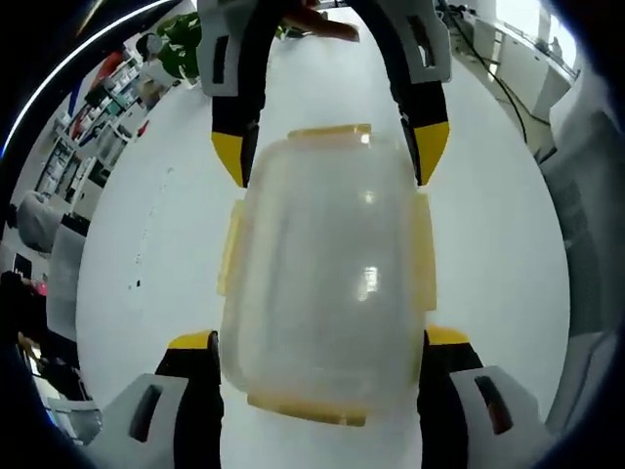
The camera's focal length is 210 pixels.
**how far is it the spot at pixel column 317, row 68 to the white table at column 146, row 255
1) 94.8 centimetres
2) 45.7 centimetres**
2

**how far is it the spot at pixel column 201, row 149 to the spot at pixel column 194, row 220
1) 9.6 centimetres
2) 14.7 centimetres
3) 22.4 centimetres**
2

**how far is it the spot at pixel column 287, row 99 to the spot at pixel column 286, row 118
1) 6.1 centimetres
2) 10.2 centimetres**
1

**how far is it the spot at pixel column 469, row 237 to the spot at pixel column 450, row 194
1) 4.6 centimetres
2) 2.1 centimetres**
1

